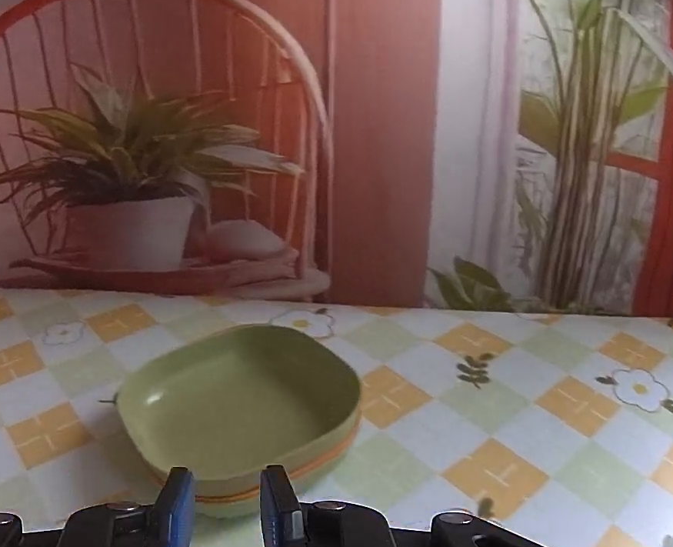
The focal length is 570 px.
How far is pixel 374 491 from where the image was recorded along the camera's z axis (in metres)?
0.350

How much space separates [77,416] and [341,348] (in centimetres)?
22.3

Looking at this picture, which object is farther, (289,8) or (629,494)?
(289,8)

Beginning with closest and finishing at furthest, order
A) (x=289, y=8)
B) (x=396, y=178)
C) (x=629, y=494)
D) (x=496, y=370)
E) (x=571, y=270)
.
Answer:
(x=629, y=494)
(x=496, y=370)
(x=289, y=8)
(x=396, y=178)
(x=571, y=270)

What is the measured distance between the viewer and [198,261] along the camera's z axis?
2.098 ft

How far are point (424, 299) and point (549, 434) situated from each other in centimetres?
30.3

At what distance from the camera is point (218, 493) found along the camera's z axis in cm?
29.4

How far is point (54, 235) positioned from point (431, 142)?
435 mm

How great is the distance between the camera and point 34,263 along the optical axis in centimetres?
62.3

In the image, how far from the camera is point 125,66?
20.13 inches

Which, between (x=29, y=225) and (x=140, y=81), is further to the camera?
(x=29, y=225)

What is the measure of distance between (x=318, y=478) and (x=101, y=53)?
43.3 cm

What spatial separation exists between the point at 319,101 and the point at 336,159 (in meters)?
0.068

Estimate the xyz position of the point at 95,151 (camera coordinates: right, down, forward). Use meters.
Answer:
(-0.246, -0.134, 0.558)

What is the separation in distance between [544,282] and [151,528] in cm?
65.5

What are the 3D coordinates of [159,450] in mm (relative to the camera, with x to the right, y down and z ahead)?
(-116, 117, 356)

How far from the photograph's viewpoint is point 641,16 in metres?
0.529

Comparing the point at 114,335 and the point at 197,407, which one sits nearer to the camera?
the point at 197,407

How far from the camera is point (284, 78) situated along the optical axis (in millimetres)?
543

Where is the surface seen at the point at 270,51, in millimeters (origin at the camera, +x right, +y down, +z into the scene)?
(-56, -215, 527)

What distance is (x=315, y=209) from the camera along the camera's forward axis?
629 millimetres

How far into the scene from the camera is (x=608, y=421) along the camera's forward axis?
405 mm

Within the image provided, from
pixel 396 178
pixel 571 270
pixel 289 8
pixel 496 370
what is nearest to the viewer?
pixel 496 370
